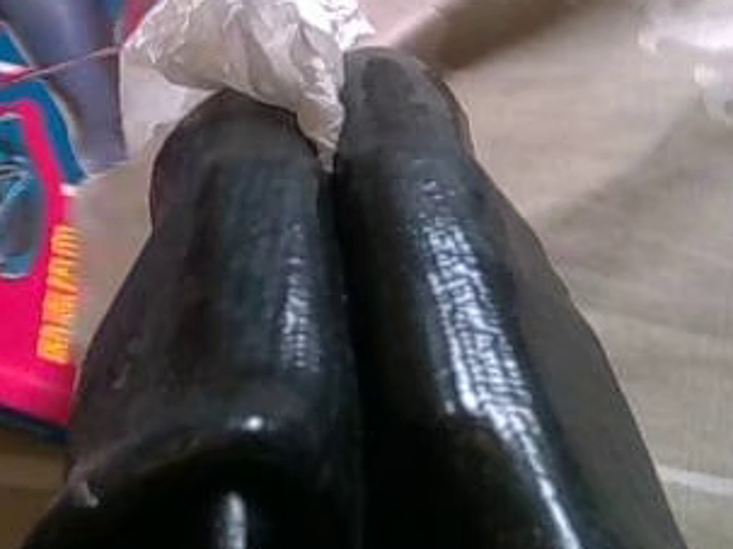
the point at (95,110) depth beyond the point at (235,56) (mm): 125
range the point at (95,110) to the point at (235,56) (mm): 135
the point at (410,1) camera depth (mm): 236
how much farther the point at (712,160) is than the point at (419,240) (mm): 161
the crumpled white paper wad located at (245,47) depth value (mm): 84
